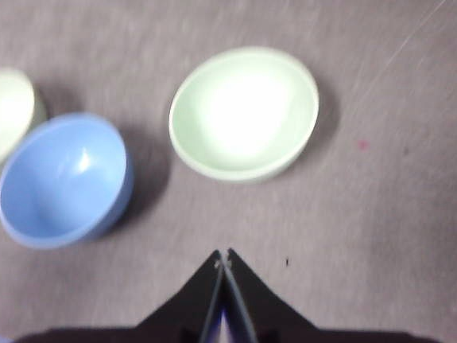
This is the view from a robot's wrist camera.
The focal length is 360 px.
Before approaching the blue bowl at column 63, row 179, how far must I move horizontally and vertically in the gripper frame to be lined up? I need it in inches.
Left 7.1in; down 2.5in.
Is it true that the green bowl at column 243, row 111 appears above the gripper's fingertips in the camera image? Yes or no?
Yes.
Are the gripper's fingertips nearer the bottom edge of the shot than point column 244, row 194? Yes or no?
Yes.
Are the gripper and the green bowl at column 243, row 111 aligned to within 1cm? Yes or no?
No.
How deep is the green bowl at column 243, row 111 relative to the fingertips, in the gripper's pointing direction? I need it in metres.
0.269m.
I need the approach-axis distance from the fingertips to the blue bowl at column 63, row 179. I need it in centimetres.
26.6cm.
